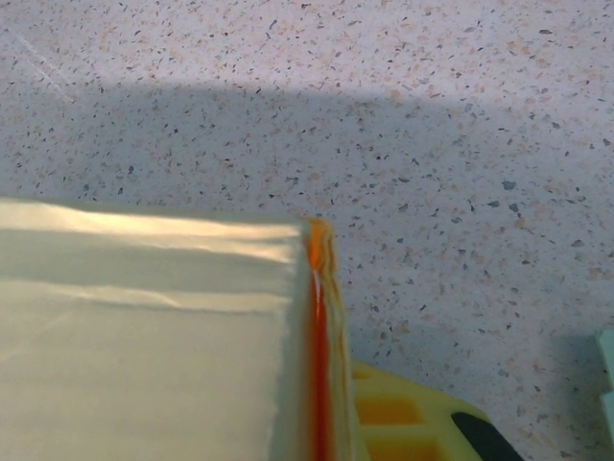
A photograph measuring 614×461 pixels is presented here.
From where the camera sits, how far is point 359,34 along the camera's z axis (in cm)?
17.5

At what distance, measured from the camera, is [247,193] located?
6.49 inches

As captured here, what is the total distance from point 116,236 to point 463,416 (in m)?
0.167

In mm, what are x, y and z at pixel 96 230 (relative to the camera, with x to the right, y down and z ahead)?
(-103, -2, 182)

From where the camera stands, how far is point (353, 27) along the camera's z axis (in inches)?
6.98

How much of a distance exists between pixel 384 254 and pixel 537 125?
0.248 ft

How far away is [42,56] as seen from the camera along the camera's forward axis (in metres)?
0.235

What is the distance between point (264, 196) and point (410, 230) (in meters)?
0.063

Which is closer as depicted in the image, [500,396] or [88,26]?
[500,396]

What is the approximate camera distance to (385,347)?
13.1 cm

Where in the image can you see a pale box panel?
(145,345)

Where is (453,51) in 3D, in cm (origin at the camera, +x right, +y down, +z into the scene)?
(6.2, -7.8, 15.9)

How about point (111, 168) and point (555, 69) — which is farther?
point (111, 168)

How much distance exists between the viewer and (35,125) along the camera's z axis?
0.711 feet

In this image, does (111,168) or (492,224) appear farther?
(111,168)

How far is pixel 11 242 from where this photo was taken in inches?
7.65

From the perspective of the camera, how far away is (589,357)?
11.5cm

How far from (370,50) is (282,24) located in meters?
0.051
